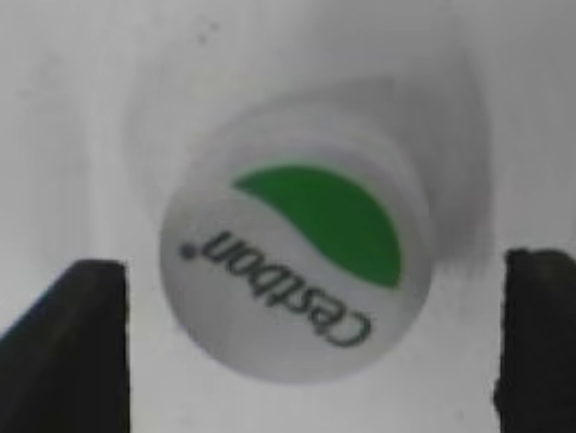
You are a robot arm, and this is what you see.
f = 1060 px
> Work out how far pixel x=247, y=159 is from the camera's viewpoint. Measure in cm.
11.1
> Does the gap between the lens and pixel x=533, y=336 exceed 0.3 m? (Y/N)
N.
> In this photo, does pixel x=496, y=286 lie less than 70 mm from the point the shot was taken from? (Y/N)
N.
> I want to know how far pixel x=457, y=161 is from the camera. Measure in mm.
121
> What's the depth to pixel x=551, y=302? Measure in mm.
103
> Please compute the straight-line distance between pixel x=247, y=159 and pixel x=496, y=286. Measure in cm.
3.6
